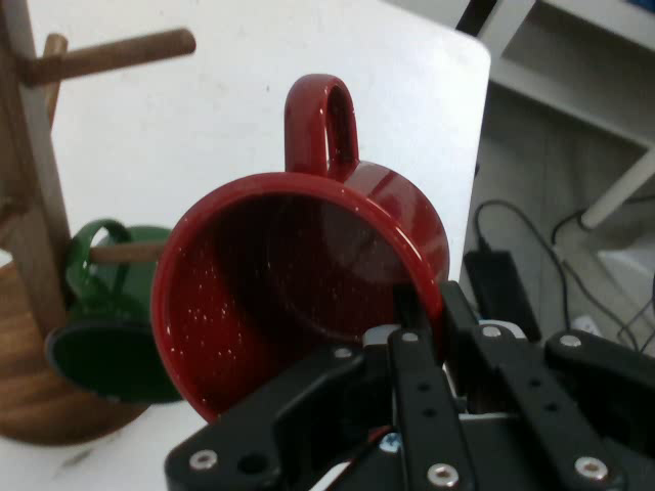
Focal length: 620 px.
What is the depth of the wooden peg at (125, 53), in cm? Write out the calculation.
True size ≈ 6.1 cm
Opposite edges: (22, 74), (195, 39)
Size in pixels = √((195 − 22)² + (74 − 39)²) = 177 px
Depth = focal length × true size / size in pixels = 620 × 6.1 / 177 = 21.4 cm
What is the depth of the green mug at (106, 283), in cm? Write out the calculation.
True size ≈ 10.6 cm
Opposite edges: (103, 219), (114, 400)
Size in pixels = √((114 − 103)² + (400 − 219)²) = 181 px
Depth = focal length × true size / size in pixels = 620 × 10.6 / 181 = 36.3 cm
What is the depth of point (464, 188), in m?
0.642
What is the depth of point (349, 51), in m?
0.709
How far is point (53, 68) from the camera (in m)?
0.214
